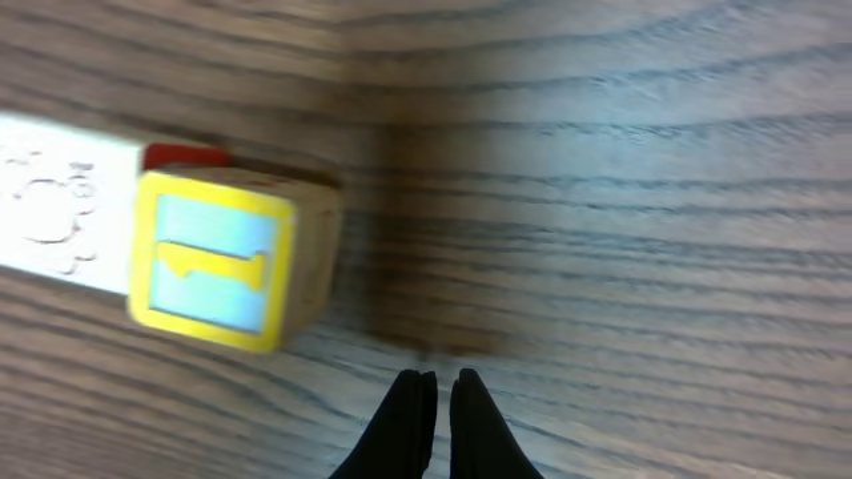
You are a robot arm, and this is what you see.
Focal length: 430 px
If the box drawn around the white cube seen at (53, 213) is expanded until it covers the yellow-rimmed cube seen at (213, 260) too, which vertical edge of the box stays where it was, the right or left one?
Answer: Left.
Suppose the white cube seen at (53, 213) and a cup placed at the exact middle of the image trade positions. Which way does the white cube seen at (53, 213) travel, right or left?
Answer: Right.
